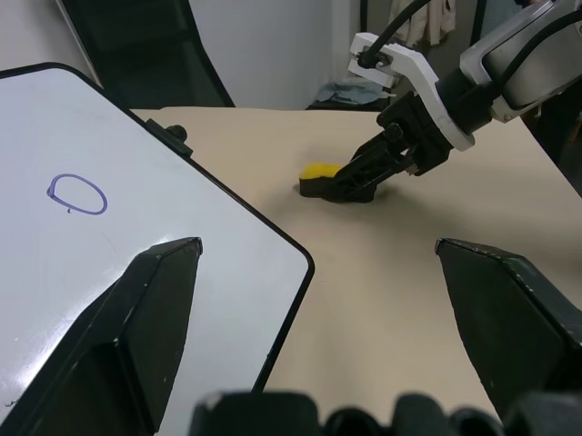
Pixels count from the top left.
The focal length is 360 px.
Measured from the camera, the surface at (216, 232) is 19 centimetres away.
Along the camera's viewing axis, the surface at (158, 163) is 20 centimetres out.
Weighing the surface at (338, 208) against the surface at (88, 267) for camera distance, the nearer is the surface at (88, 267).
The surface at (377, 197) lies at roughly 35 centimetres from the camera.
Of the surface at (455, 292) and the surface at (218, 238), nearest the camera position is the surface at (455, 292).
